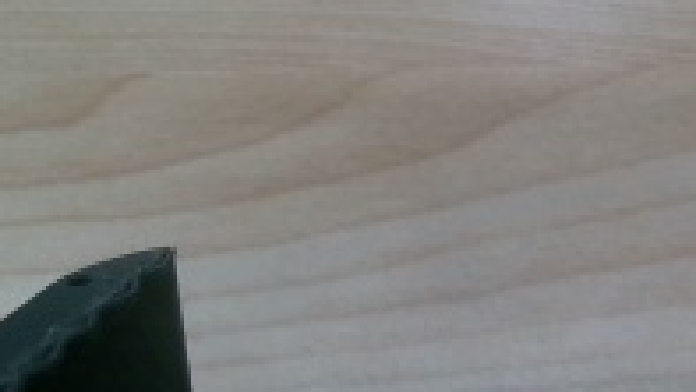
* **measured depth of the surface at column 376, row 135:** 15.7 centimetres
* **camera depth of the surface at column 111, row 68:** 17.9 centimetres
* **viewer distance to the surface at column 658, row 305:** 12.6 centimetres
* **the surface at column 492, row 344 range from camera:** 12.9 centimetres
* **more distant of the surface at column 637, row 340 / the surface at column 567, row 51:** the surface at column 567, row 51
* **the surface at column 577, row 390 distance to camera:** 12.1 centimetres
